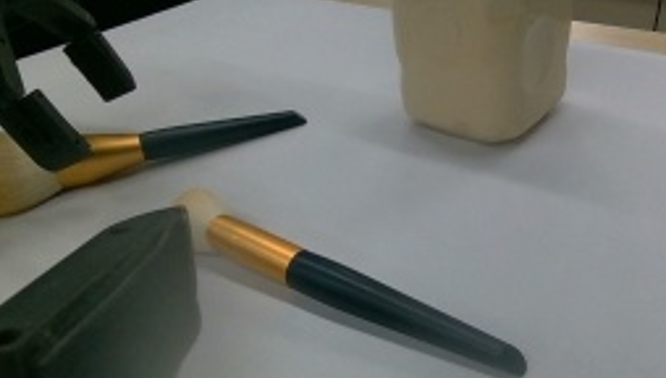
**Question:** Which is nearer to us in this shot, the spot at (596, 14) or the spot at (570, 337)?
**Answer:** Of the spot at (596, 14) and the spot at (570, 337), the shallower in depth is the spot at (570, 337).

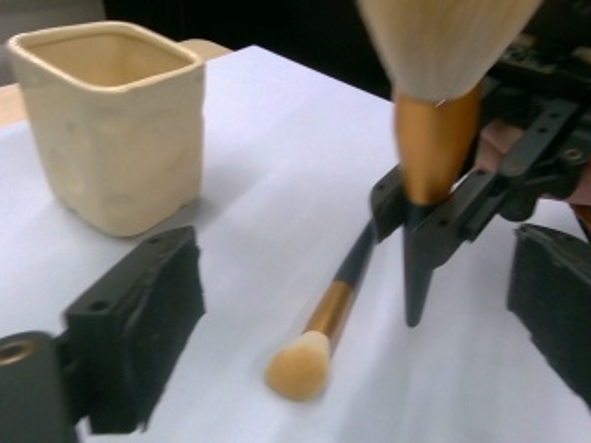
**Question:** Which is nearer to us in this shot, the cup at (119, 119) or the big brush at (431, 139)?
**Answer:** Of the cup at (119, 119) and the big brush at (431, 139), the shallower in depth is the big brush.

